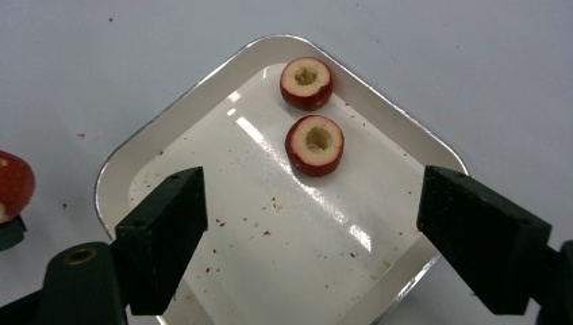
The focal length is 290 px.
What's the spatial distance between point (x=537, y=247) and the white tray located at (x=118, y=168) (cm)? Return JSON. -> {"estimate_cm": 18.2}
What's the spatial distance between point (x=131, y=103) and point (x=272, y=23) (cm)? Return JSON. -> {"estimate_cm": 11.1}
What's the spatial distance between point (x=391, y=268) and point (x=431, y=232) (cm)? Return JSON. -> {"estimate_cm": 5.4}
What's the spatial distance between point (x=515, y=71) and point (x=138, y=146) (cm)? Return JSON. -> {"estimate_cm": 22.3}
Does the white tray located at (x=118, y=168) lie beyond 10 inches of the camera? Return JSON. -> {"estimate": false}
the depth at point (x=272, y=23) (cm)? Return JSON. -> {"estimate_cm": 20.6}
